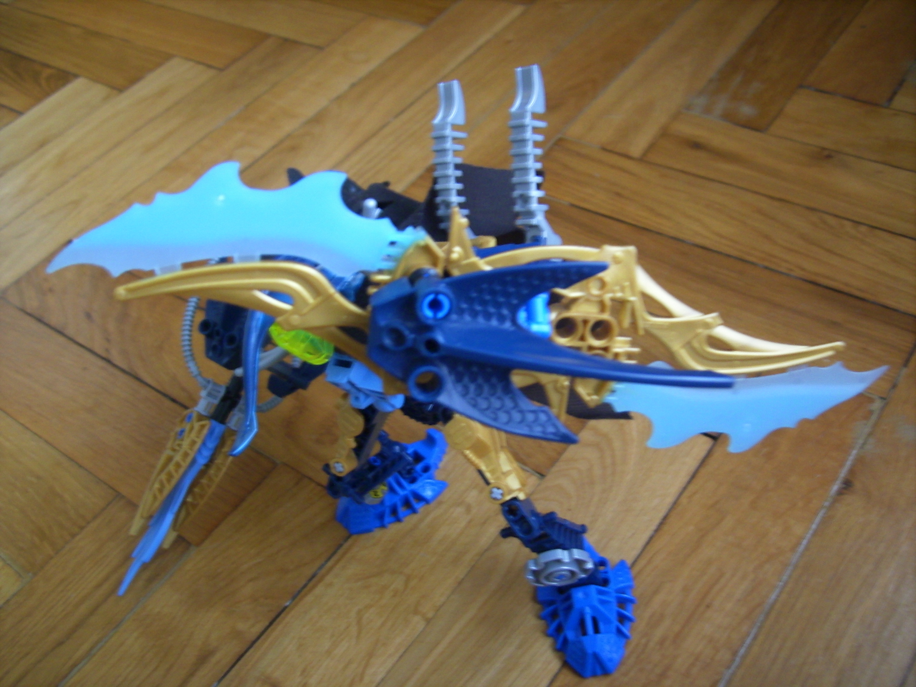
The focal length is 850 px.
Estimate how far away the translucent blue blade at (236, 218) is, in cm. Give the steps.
Endpoints: (82, 235), (425, 235)
Actual size ≈ 7.0 cm
Apparent size = 425 − 82 = 343 px
Distance from the camera = focal length × actual size / apparent size = 850 × 7.0 / 343 = 17.3 cm
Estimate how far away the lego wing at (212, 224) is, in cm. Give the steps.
Endpoints: (77, 238), (424, 236)
Actual size ≈ 7.1 cm
Apparent size = √((424 − 77)² + (238 − 236)²) = 347 px
Distance from the camera = focal length × actual size / apparent size = 850 × 7.1 / 347 = 17.4 cm
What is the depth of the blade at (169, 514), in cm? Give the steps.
Endpoints: (218, 422), (119, 595)
Actual size ≈ 8.1 cm
Apparent size = √((218 − 119)² + (595 − 422)²) = 199 px
Distance from the camera = focal length × actual size / apparent size = 850 × 8.1 / 199 = 34.6 cm
